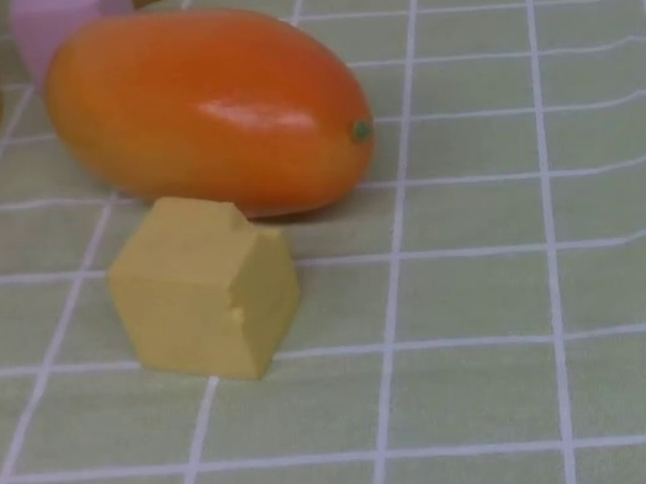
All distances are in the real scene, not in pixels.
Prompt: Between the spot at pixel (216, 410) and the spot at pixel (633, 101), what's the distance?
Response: approx. 0.182 meters

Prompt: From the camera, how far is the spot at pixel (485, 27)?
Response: approx. 0.441 meters

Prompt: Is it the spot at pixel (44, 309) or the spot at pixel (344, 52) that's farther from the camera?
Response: the spot at pixel (344, 52)

